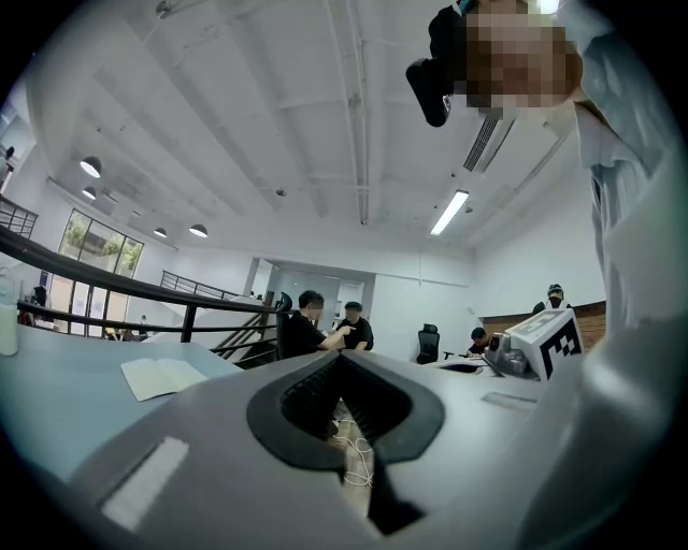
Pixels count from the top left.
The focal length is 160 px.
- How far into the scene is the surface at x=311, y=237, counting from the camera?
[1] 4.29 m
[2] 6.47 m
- [1] 4.29 m
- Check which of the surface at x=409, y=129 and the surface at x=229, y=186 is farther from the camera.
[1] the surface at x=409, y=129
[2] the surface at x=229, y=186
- [2] the surface at x=229, y=186
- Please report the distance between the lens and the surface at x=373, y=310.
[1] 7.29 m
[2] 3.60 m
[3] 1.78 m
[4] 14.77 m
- [2] 3.60 m
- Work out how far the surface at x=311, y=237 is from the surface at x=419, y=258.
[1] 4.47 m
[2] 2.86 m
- [2] 2.86 m
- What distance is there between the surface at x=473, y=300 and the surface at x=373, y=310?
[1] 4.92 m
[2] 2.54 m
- [2] 2.54 m
